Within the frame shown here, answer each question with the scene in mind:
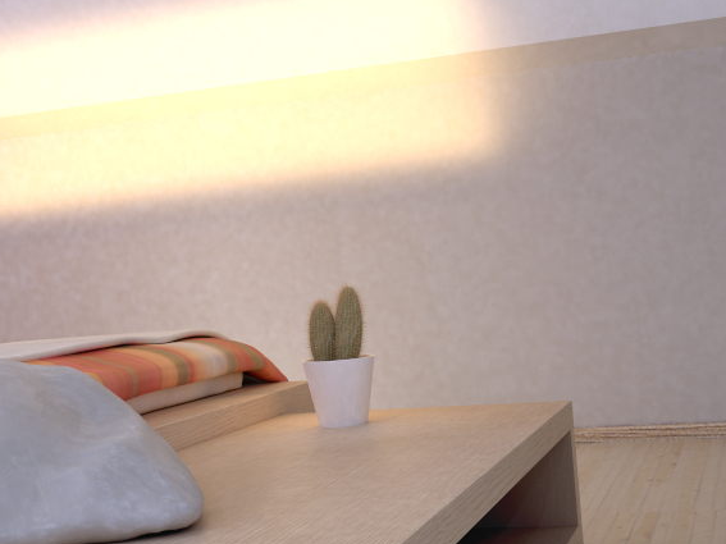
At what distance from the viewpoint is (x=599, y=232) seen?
367cm

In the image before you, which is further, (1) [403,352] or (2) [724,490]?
(1) [403,352]

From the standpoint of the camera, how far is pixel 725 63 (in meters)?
3.54

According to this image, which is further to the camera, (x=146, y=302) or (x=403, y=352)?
(x=146, y=302)

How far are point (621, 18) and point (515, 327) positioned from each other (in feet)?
3.45

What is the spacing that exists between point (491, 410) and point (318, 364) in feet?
1.20

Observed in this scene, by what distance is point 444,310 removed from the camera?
3.85 m

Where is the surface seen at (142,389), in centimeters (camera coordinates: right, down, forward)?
(-41, 22, 214)

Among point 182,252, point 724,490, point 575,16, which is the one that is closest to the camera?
point 724,490

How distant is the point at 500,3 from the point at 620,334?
113cm

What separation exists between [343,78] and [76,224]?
3.90 feet

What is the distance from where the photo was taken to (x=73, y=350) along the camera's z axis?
85.4 inches

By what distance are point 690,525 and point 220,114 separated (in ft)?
7.71

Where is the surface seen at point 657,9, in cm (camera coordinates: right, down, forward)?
(92, -82, 349)

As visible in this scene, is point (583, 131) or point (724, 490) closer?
point (724, 490)

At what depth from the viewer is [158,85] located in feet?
13.4

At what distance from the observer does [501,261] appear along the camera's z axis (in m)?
3.78

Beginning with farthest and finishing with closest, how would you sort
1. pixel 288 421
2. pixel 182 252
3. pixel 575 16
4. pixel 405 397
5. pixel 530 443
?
pixel 182 252 → pixel 405 397 → pixel 575 16 → pixel 288 421 → pixel 530 443

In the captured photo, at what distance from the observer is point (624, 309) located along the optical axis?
12.0ft

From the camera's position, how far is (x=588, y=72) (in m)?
3.68

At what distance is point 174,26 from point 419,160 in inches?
37.3

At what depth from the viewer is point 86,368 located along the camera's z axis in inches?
81.6

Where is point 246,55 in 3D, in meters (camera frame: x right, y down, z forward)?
(-0.40, -0.74, 3.91)
